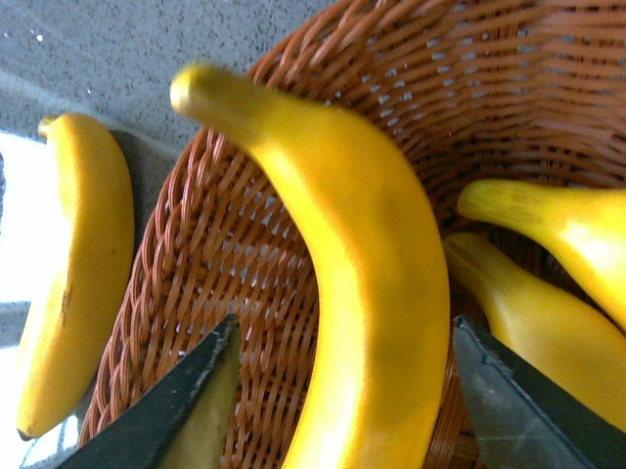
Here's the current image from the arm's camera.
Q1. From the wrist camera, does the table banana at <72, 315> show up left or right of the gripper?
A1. left

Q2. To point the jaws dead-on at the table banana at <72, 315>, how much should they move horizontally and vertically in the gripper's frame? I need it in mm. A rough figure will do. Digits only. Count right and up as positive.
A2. -129, -61

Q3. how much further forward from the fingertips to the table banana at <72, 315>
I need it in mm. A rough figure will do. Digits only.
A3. 73

